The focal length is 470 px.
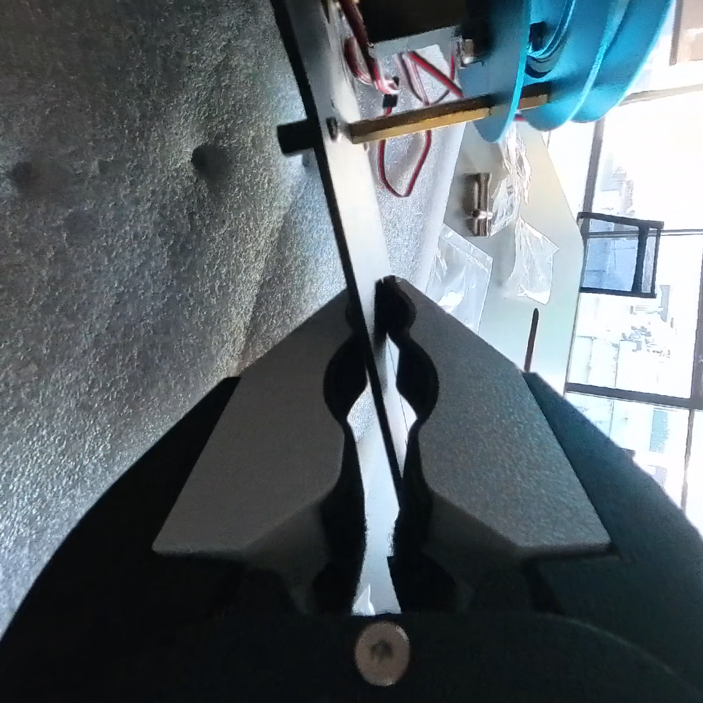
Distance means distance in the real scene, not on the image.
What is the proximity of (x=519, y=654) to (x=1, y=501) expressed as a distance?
0.420 ft

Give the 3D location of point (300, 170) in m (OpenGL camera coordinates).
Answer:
(-0.019, 0.074, -0.189)

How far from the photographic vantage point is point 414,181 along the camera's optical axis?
25.4 centimetres

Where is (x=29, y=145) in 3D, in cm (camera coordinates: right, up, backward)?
(-7.8, 5.1, -12.0)

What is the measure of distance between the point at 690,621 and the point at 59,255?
0.148 m

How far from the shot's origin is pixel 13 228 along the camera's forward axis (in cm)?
12.0

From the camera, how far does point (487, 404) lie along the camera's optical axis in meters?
0.087

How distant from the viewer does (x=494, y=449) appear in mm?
78

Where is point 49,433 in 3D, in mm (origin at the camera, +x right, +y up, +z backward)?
(-77, -20, -133)

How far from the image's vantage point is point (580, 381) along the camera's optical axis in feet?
10.919

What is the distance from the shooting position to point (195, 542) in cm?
6.9

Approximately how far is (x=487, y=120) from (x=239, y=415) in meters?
0.103

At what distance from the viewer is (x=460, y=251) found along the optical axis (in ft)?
1.040

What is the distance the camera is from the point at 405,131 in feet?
0.407

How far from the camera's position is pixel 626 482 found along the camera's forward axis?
0.234 feet
